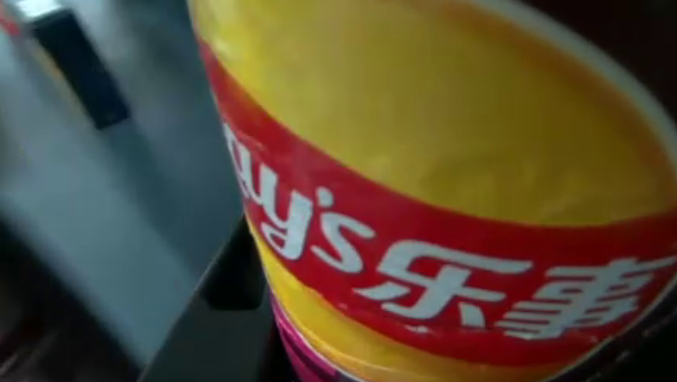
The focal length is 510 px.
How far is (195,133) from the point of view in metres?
0.48

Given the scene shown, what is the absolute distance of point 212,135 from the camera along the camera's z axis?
18.73 inches

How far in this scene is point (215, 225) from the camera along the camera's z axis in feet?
1.33

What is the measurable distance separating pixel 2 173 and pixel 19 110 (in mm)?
97

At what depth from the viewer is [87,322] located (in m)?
0.37

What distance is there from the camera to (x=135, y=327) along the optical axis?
0.36 m

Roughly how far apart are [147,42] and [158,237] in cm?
26.7

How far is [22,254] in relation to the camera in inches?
16.87

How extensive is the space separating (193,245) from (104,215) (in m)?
0.10

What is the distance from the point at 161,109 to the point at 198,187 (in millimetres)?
120

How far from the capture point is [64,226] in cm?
43.9

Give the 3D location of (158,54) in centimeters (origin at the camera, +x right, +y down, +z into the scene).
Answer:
(-19.3, -14.8, 55.9)

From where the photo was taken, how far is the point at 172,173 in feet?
1.51

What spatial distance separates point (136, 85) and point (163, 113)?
6.0 cm

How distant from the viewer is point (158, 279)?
0.38 metres

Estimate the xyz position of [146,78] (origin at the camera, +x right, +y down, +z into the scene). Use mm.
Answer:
(-200, -119, 546)

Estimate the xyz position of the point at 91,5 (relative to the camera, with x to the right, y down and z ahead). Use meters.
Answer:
(-0.297, -0.226, 0.630)

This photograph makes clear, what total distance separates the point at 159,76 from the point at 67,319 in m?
0.27
